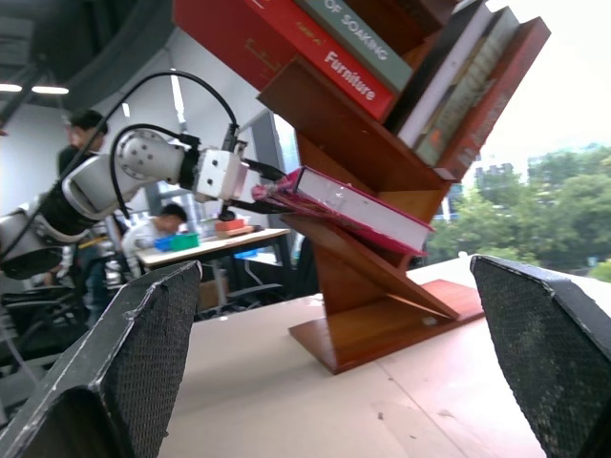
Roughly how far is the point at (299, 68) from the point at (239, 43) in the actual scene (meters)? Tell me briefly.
Estimated: 0.081 m.

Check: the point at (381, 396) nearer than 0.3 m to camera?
No

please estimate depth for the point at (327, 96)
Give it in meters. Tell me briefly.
0.378 m or so.

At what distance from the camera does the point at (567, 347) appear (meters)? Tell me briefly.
The depth is 0.065 m.

